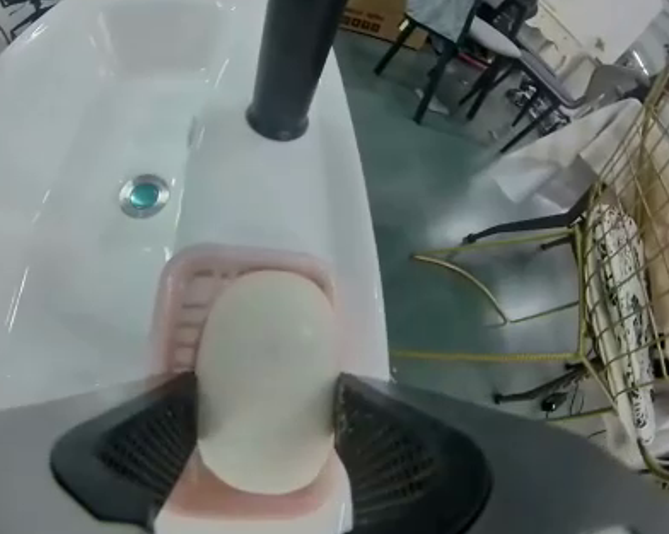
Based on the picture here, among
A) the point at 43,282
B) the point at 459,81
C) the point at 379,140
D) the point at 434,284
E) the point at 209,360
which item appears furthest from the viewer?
the point at 459,81

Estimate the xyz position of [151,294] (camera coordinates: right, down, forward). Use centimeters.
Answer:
(-17.5, 3.0, 20.6)

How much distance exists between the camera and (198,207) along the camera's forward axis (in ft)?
0.446

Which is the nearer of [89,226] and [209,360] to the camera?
[209,360]

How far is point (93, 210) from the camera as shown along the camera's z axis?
0.646 feet

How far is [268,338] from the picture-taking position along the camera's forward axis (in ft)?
0.297

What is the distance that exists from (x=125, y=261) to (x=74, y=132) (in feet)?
0.650

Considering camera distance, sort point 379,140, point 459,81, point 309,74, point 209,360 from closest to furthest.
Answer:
1. point 209,360
2. point 309,74
3. point 379,140
4. point 459,81

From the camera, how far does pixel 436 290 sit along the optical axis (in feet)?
2.619

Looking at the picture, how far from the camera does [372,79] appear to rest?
1052mm

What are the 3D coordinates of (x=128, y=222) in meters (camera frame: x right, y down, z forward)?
(-0.216, -0.046, 0.213)

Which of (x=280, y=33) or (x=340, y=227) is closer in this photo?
(x=280, y=33)

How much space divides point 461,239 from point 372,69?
3.007ft

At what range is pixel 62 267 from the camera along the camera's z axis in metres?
0.170

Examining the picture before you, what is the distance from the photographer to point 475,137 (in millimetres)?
1191

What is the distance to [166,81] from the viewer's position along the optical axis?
26.1 cm

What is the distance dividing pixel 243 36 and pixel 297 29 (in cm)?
18.4

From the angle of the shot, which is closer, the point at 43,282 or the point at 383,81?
the point at 43,282

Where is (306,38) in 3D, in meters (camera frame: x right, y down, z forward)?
(-0.008, -0.118, 0.105)

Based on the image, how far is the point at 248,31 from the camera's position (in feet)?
0.688

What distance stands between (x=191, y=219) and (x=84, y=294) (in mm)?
176

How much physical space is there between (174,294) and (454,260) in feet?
2.939

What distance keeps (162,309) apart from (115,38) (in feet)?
1.337
